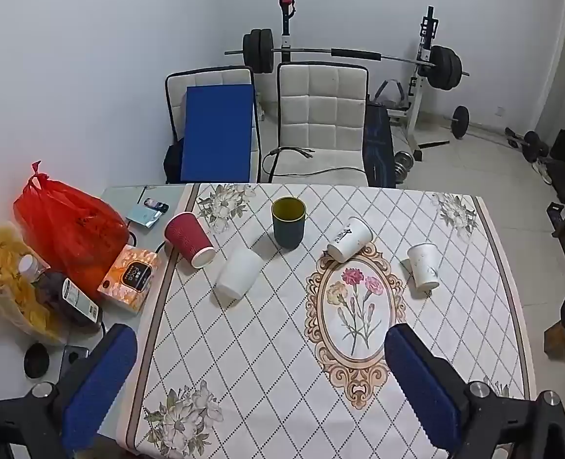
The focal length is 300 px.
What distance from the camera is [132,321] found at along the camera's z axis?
0.571 m

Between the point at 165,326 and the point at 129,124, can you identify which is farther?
the point at 129,124

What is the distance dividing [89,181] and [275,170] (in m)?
0.792

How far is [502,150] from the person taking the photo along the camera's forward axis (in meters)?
2.231

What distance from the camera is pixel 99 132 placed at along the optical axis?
0.776 m

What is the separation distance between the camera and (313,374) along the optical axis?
0.509m

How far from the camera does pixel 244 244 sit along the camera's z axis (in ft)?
2.283

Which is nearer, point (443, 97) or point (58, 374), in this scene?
point (58, 374)

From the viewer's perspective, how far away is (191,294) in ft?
2.025

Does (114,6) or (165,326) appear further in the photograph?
(114,6)

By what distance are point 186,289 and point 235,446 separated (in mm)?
345

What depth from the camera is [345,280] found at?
633mm

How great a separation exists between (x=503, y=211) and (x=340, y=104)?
148.0 cm

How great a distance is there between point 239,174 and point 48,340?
939 mm

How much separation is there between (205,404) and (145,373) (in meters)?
0.141

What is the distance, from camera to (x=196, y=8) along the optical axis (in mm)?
1352

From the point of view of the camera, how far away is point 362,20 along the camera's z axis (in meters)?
1.766

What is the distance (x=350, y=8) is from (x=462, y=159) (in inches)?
57.18

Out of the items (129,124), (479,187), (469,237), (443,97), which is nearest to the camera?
(469,237)

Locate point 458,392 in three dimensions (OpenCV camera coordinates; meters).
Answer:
(0.054, 0.048, 0.069)

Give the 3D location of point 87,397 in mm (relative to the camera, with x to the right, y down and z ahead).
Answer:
(-62, 54, 70)

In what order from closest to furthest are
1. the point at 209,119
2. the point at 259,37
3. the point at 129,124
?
the point at 129,124
the point at 209,119
the point at 259,37

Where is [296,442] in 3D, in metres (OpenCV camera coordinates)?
(0.032, 0.367, 0.427)
